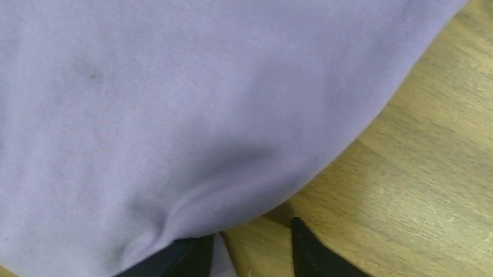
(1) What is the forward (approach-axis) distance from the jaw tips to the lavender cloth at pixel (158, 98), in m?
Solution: Roughly 0.028 metres ahead of the tips.
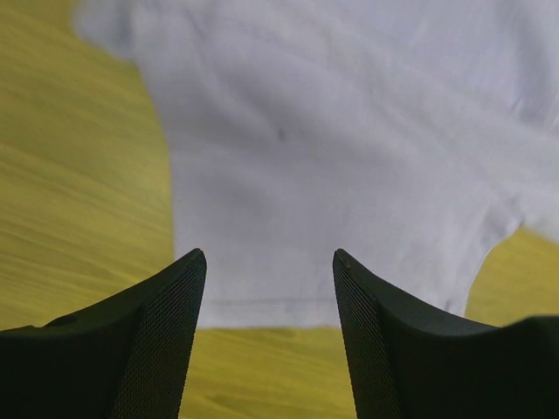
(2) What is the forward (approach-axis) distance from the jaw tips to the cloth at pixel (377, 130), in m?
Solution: Roughly 0.076 metres ahead of the tips.
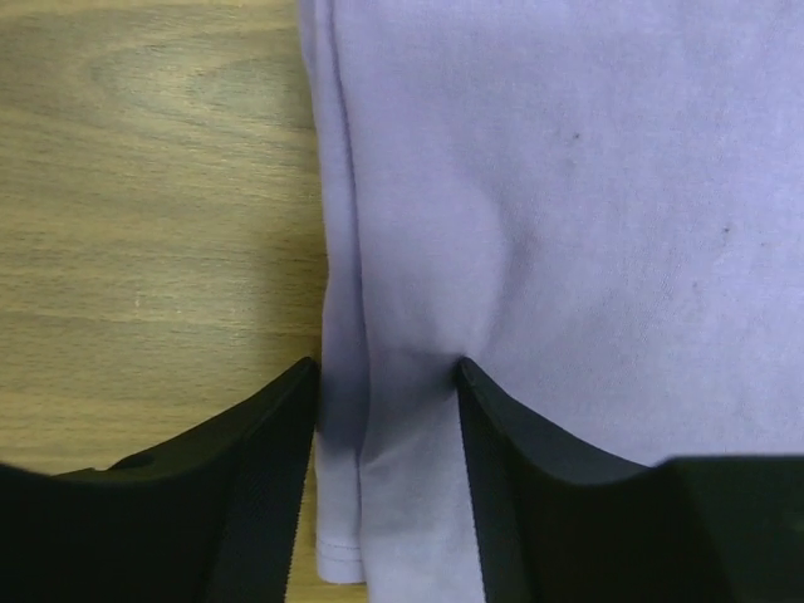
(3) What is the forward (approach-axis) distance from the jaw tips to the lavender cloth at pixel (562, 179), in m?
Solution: Roughly 0.025 metres ahead of the tips.
